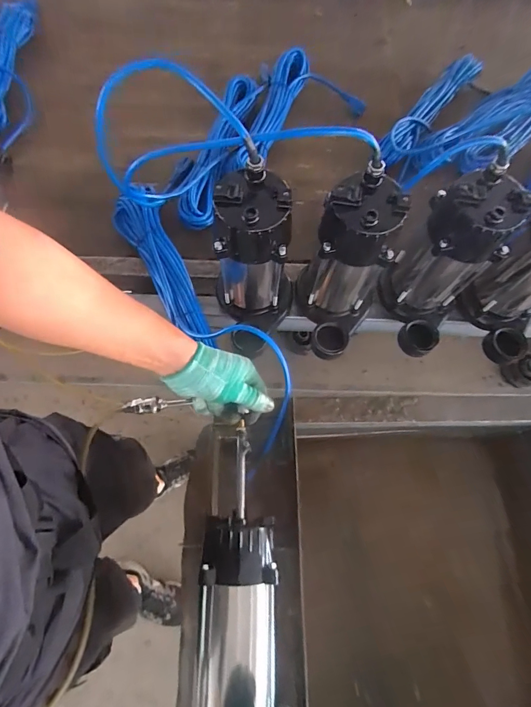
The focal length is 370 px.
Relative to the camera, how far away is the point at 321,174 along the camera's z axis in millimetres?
700

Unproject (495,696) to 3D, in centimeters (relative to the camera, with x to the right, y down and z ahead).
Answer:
(34.9, 52.0, 56.4)

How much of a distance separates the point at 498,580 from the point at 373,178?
2.286 ft

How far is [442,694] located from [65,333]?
756 mm

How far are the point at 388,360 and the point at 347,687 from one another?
99.3 centimetres

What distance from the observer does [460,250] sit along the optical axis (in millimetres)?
439

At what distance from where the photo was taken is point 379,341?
139.0 centimetres

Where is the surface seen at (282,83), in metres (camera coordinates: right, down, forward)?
(0.035, -0.544, 0.749)

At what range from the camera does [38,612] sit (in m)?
0.323

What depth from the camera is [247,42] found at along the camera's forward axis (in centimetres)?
85.1

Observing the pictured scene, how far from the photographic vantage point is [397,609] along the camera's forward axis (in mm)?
662

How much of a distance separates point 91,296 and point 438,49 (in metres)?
1.060

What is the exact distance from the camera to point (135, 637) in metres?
1.150

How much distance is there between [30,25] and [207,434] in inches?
37.12

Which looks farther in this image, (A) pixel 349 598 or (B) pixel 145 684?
(B) pixel 145 684

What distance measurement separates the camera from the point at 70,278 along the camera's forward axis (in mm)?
357

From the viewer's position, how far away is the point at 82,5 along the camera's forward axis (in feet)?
2.843

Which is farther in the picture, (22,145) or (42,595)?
(22,145)

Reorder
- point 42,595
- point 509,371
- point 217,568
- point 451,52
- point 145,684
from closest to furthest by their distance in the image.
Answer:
point 42,595 → point 217,568 → point 451,52 → point 145,684 → point 509,371

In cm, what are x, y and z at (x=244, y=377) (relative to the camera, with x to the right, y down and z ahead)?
(-2.6, 3.0, 46.8)

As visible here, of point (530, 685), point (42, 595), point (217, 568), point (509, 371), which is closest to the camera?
point (42, 595)

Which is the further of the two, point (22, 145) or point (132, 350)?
point (22, 145)

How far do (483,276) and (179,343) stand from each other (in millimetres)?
473
